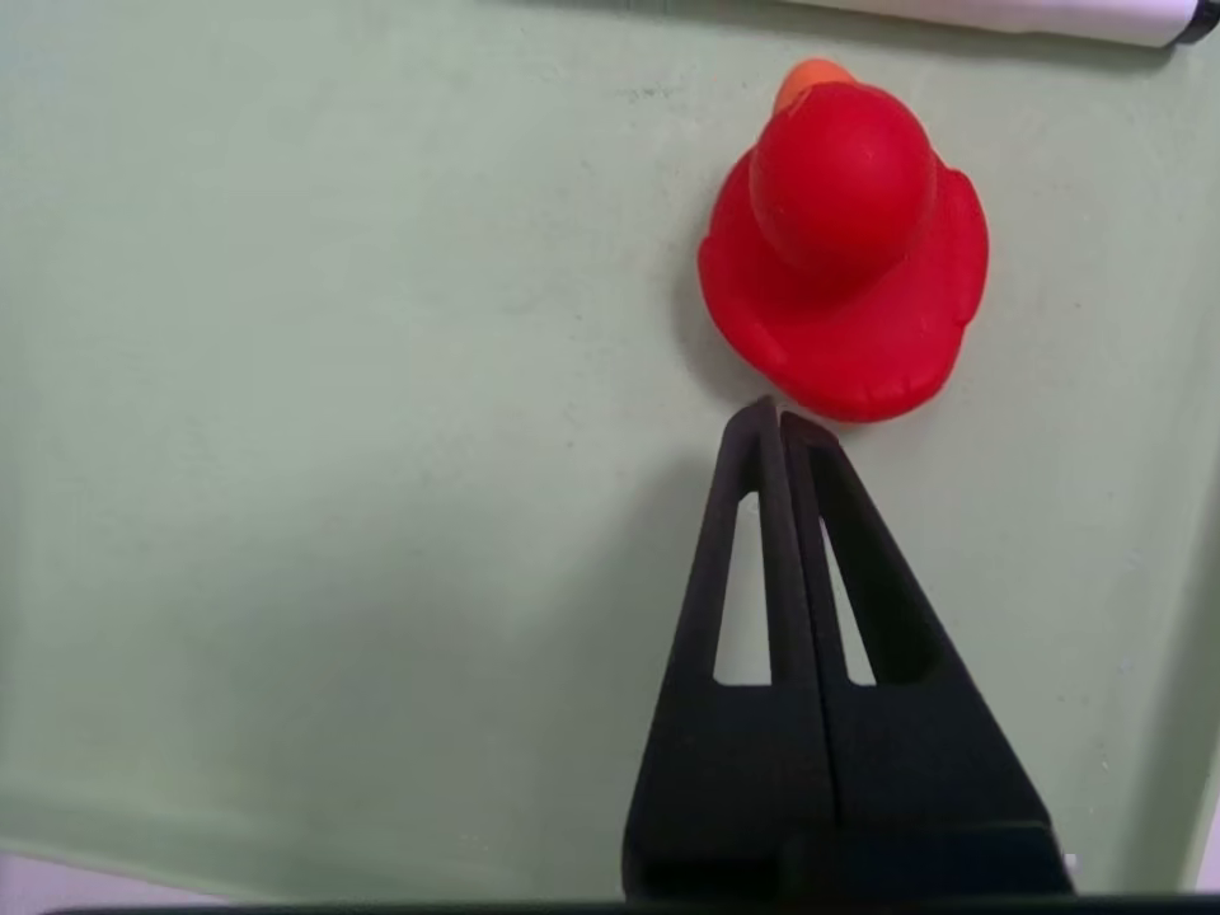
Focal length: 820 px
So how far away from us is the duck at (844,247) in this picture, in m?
0.11m.
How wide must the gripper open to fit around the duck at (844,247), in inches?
2in.
